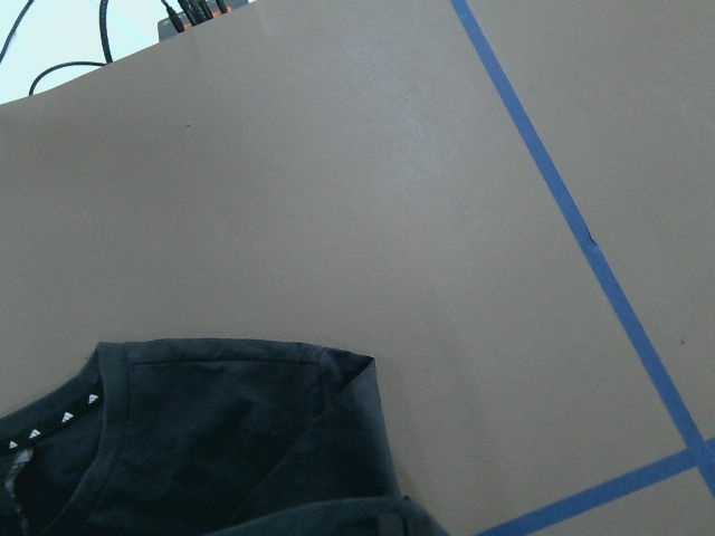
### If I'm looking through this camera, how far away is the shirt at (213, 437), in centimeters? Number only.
32

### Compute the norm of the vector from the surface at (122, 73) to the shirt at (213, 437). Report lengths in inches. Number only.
11

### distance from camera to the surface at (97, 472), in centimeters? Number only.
32

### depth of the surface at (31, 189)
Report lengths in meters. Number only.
0.38

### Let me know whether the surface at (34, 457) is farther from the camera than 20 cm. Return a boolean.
true

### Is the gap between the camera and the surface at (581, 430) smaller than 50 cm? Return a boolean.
true

